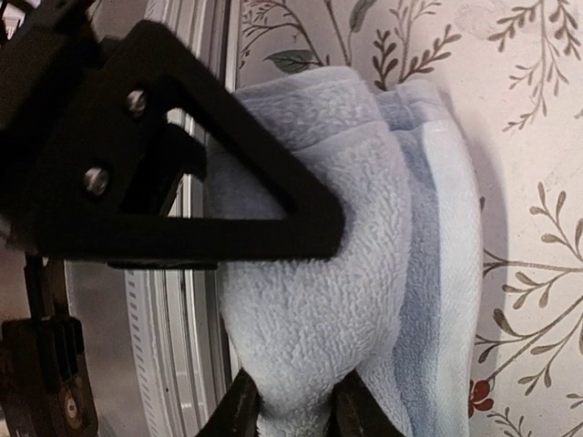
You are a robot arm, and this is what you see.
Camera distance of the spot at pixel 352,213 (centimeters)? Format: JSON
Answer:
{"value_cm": 8.4}
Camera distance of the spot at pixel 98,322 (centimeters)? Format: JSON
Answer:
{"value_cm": 35.9}
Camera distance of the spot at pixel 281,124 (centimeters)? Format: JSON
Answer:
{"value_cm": 8.8}
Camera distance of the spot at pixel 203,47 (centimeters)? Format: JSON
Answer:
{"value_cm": 19.6}
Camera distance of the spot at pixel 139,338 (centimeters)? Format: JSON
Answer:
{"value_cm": 25.6}
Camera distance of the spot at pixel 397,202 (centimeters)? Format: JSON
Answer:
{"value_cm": 8.5}
